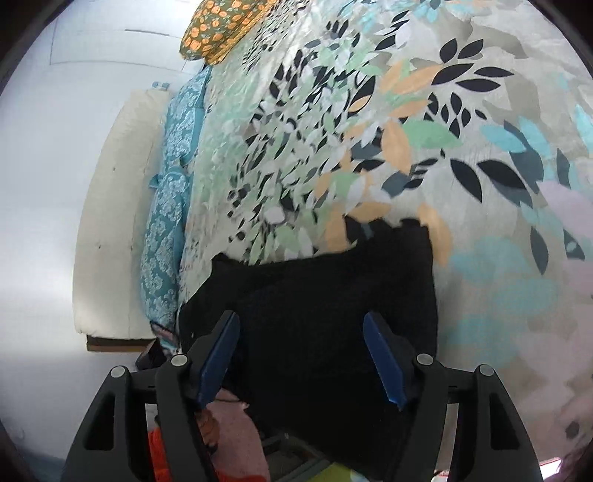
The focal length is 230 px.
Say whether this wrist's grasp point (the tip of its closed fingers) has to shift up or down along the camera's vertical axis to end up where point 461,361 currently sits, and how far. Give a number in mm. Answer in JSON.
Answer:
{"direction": "down", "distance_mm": 31}

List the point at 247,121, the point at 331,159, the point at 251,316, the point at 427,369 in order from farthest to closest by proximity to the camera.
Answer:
the point at 247,121 > the point at 251,316 > the point at 331,159 > the point at 427,369

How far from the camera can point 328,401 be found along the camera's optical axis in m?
0.18

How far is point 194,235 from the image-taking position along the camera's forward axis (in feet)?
2.21

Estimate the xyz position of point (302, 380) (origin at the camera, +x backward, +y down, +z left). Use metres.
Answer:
(-0.204, 0.126, -0.003)

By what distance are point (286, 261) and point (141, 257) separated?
0.92 metres

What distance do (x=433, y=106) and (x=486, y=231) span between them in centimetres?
11.2

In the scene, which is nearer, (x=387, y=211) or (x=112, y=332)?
(x=387, y=211)

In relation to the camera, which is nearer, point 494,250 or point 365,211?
point 494,250

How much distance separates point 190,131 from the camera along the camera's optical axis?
84.5 cm

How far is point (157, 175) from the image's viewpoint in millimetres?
1038

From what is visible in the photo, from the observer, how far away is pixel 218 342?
3.47 inches

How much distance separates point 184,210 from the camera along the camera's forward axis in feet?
2.53

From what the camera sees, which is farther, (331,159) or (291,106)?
(291,106)

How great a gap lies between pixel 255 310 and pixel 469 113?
30.5cm

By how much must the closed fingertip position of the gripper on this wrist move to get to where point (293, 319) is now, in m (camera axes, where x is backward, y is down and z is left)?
(-0.097, 0.029, 0.008)

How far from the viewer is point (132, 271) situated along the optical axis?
866 millimetres

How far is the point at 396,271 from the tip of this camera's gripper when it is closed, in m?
0.07

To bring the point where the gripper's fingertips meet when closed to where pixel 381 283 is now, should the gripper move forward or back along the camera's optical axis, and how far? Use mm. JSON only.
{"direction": "forward", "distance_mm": 28}

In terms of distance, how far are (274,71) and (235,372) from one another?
0.56 metres

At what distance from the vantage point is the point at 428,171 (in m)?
0.14

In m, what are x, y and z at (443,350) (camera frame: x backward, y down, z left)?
(-0.119, 0.063, -0.095)

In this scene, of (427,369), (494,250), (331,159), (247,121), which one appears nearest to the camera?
(427,369)

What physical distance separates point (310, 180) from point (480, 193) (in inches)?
7.31

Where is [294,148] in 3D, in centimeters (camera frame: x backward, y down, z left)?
(-29.3, -14.7, 0.8)

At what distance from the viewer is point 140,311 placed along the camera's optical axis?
0.86 meters

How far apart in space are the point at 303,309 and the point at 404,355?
0.477ft
